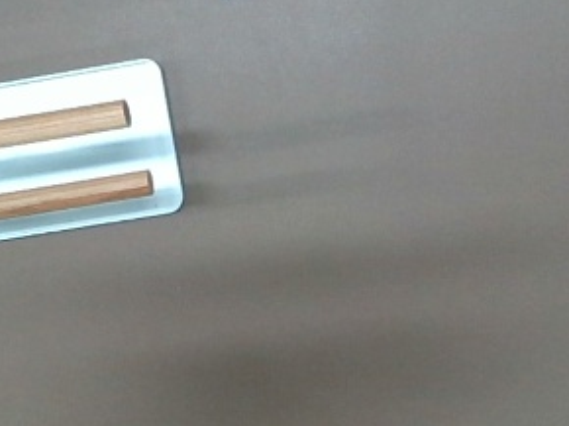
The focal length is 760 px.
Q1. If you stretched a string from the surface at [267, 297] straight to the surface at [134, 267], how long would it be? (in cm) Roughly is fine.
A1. About 10 cm, straight-line.

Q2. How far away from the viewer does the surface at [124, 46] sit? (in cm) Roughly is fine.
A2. 51 cm, roughly.

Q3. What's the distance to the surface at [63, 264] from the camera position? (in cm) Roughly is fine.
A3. It's roughly 53 cm from the lens.

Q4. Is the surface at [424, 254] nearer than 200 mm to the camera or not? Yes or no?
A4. No.

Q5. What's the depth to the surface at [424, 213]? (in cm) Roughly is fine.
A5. The camera is 52 cm from the surface at [424, 213].

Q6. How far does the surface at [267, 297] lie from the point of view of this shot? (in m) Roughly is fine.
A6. 0.53 m from the camera.

